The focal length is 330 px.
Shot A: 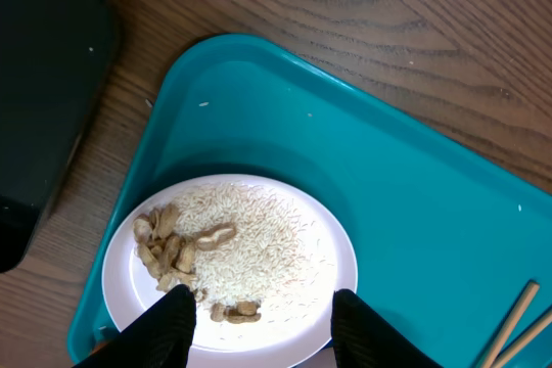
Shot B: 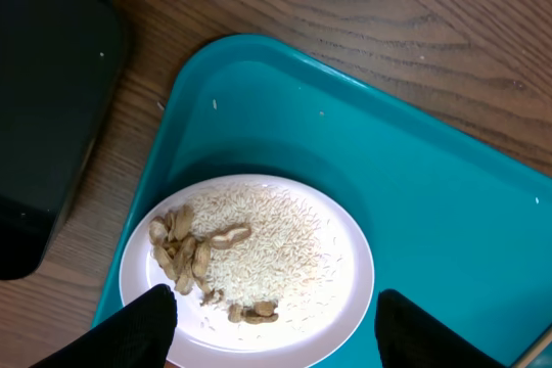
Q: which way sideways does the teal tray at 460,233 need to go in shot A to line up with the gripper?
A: left
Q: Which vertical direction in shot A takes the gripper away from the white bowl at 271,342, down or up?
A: up
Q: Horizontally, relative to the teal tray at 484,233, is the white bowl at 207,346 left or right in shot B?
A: left
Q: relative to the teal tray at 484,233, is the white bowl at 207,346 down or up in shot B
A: down
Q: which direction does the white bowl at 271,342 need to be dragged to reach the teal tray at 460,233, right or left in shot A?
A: right
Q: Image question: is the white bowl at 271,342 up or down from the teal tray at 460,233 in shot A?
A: down
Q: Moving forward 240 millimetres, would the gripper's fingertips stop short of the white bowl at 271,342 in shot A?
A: no
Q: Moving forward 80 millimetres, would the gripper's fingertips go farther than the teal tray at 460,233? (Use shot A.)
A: no
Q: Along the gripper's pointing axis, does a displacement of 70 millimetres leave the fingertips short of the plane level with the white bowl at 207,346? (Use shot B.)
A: yes
